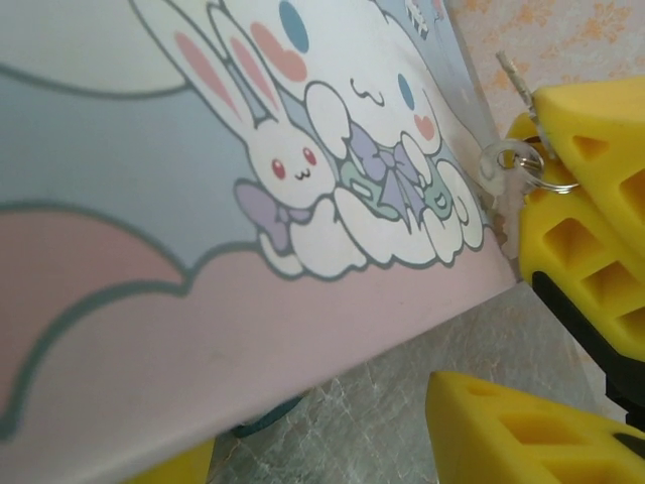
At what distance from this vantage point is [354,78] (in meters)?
0.063

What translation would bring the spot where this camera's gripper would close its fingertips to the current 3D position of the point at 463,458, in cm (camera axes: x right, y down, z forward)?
(2.6, 0.5, -2.1)

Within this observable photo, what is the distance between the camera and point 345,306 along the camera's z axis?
0.043 meters

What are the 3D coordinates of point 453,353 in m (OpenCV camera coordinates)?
(0.079, 0.065, 0.232)

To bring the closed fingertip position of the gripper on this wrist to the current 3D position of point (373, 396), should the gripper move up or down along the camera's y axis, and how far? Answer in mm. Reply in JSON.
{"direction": "down", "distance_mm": 29}

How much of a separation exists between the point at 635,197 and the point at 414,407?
0.137m

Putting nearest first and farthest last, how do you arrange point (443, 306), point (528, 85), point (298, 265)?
1. point (298, 265)
2. point (443, 306)
3. point (528, 85)

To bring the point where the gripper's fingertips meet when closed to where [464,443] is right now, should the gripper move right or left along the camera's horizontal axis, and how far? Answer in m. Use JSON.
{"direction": "right", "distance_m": 0.026}

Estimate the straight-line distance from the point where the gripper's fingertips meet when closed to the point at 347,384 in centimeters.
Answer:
6.5

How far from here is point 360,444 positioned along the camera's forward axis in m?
0.149

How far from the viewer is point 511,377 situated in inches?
11.45

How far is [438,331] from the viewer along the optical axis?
0.743ft

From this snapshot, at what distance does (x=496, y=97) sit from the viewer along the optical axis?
612 mm

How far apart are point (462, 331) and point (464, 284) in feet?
0.641

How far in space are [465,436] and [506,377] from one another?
0.811ft

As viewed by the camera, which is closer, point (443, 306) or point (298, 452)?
point (443, 306)

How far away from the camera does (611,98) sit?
0.079 meters

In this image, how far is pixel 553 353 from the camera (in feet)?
1.334

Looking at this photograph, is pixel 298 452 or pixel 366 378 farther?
pixel 366 378

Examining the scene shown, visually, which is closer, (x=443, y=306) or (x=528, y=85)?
(x=443, y=306)

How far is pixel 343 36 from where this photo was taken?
2.56 inches

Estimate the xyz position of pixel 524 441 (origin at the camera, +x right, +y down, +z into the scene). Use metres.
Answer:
(0.038, 0.036, 0.072)

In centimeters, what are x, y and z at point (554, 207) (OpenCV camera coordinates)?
(5.2, -0.8, 8.7)

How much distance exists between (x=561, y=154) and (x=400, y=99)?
0.119 feet

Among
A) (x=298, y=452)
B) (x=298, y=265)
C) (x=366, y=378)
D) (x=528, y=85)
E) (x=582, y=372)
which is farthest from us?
(x=528, y=85)
